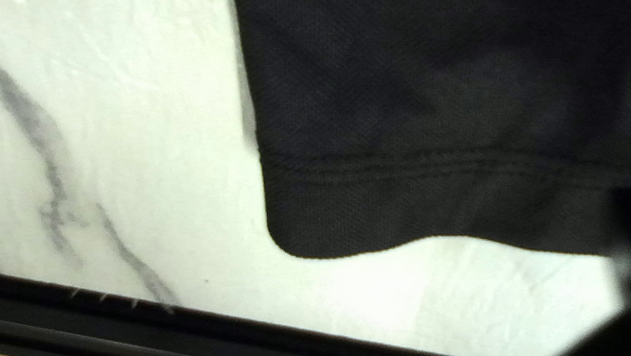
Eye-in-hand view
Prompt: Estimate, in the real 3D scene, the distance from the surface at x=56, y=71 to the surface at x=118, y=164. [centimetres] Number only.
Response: 2.8

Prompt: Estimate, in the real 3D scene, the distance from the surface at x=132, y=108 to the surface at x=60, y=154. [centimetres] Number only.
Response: 2.8

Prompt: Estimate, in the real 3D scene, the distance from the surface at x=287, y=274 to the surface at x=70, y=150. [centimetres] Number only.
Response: 6.1

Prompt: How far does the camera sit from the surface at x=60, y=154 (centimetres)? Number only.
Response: 21.6

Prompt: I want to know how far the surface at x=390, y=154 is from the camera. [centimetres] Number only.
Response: 17.2

